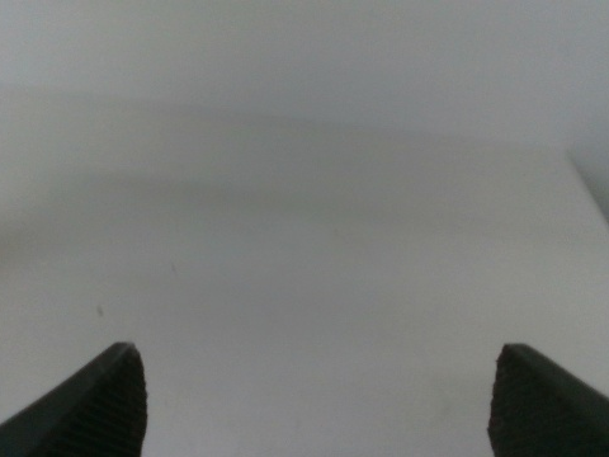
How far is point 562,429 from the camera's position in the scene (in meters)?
0.094

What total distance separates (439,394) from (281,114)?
0.394m

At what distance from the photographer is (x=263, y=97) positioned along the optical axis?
630 millimetres

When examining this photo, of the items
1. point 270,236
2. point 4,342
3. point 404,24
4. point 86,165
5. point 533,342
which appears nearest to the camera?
point 4,342

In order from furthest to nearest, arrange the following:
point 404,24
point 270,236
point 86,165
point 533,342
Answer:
point 404,24
point 86,165
point 270,236
point 533,342

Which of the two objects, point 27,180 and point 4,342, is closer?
point 4,342

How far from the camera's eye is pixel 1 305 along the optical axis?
34.3cm

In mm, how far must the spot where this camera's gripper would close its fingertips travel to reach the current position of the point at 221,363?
216

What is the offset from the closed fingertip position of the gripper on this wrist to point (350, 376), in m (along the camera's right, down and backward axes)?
(0.022, 0.052, -0.207)

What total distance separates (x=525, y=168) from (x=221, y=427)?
0.415 metres

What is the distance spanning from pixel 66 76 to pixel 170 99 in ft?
0.387

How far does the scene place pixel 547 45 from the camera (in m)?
0.575

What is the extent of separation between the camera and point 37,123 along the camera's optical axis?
55.4cm

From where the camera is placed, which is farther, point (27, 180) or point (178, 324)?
point (27, 180)

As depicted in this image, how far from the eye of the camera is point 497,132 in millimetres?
629

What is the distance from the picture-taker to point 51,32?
0.608 meters

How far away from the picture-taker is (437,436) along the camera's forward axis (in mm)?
300

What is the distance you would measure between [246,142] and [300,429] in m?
0.333

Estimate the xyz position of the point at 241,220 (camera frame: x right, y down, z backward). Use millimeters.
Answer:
(-49, -6, -447)

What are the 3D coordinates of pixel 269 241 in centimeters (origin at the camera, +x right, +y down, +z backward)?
(-2.6, 1.0, -42.7)

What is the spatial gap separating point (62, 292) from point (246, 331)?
0.119 meters

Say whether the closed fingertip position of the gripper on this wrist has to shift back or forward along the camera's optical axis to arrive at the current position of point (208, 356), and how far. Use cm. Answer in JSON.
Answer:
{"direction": "forward", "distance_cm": 20.8}

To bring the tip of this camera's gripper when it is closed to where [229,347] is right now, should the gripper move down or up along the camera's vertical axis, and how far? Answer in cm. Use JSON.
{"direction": "down", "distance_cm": 3.8}

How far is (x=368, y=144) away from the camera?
58.8 centimetres

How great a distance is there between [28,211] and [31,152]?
103mm

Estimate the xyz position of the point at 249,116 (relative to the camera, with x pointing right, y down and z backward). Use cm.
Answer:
(-6.0, -12.1, -61.9)
